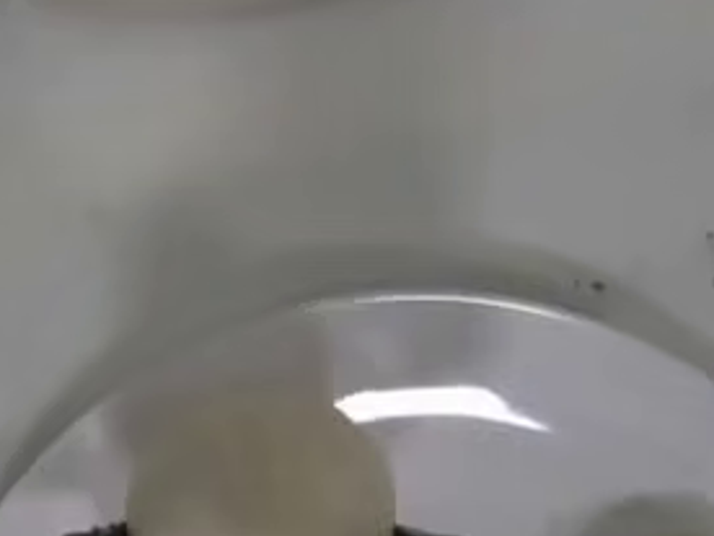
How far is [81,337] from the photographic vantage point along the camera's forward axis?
269mm

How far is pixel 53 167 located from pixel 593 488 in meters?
0.208

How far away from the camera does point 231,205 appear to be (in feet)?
0.950

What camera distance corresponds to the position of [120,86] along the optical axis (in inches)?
11.48

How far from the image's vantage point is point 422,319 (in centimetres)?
27.2

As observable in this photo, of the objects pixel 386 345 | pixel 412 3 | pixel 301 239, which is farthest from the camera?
pixel 412 3

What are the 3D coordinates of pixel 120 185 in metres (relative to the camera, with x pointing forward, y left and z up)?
(0.283, 0.081, 0.028)

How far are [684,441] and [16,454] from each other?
21.5 centimetres

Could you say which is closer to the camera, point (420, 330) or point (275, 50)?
point (420, 330)

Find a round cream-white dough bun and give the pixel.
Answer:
(254, 501)

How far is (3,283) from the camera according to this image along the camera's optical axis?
10.54 inches

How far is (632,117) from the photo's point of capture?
12.86 inches

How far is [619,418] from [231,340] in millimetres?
129

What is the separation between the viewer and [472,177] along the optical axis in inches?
12.15

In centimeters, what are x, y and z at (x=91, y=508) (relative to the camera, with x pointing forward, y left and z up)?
(23.5, 7.8, -7.0)

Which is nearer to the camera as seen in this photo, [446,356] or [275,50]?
[446,356]

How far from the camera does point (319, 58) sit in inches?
12.12

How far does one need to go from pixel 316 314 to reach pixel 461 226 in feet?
0.227
